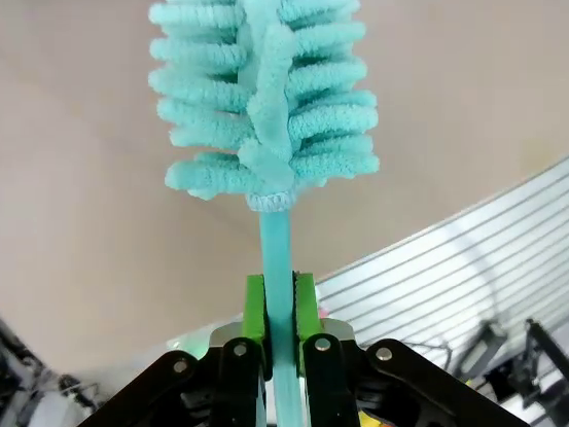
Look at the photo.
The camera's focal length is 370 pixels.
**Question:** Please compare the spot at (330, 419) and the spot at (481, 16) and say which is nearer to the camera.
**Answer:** Closer: the spot at (330, 419)

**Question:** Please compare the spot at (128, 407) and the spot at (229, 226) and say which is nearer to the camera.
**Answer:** Closer: the spot at (128, 407)

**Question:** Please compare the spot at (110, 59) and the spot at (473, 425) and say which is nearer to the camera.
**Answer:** Closer: the spot at (473, 425)

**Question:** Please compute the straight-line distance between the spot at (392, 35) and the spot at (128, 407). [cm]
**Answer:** Best guess: 28.2 cm.

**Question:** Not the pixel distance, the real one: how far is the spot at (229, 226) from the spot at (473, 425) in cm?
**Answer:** Roughly 25.8 cm in a straight line.

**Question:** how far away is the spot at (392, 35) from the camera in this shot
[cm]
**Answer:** 25.5 cm from the camera.

